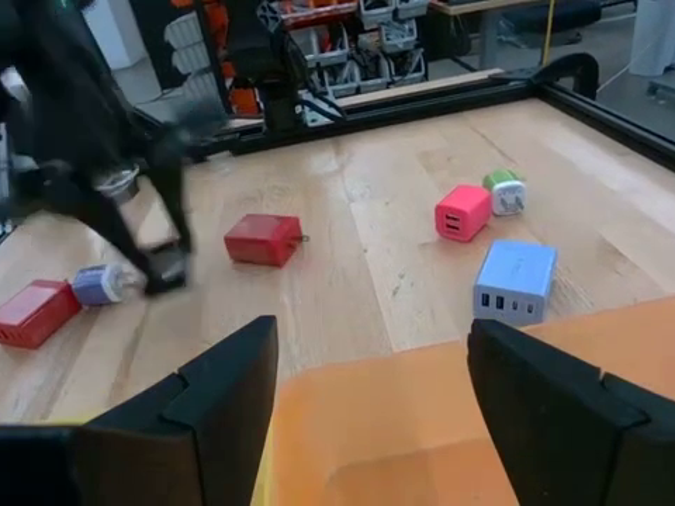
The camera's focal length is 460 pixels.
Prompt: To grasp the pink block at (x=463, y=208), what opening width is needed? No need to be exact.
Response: About 5cm

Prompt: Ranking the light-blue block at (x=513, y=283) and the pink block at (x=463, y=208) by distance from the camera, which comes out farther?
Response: The pink block

